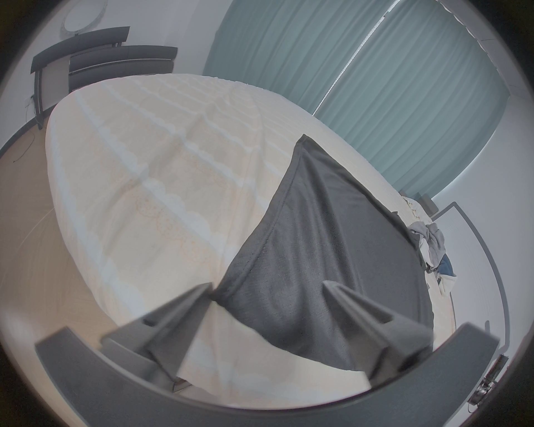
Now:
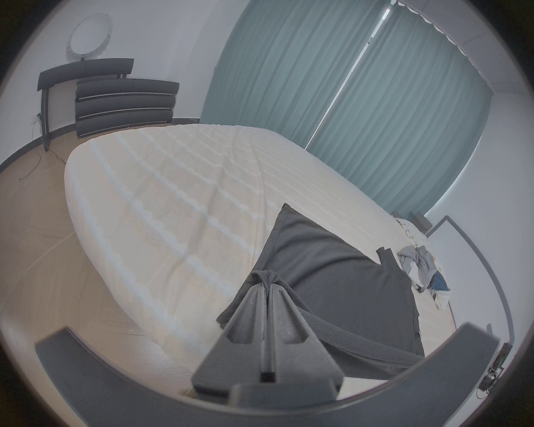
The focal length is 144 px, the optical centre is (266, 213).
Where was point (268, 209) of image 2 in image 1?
[267, 146]
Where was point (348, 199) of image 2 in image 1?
[357, 165]
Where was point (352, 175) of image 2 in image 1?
[360, 148]
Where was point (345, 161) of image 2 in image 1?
[353, 133]
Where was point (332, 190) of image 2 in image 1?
[340, 152]
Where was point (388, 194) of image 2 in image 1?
[395, 172]
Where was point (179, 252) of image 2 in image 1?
[136, 174]
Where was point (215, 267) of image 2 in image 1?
[182, 195]
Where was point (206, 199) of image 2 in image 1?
[187, 125]
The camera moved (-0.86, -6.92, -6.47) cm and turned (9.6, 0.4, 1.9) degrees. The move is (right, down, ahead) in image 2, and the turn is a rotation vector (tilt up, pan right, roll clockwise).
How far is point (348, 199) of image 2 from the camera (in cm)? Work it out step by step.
Same point in image 1: (357, 165)
Lens distortion: too large to triangulate
Depth by eye ≈ 72.3 cm
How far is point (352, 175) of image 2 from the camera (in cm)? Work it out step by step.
Same point in image 1: (360, 148)
Lens distortion: too large to triangulate
Depth by eye ≈ 144.6 cm
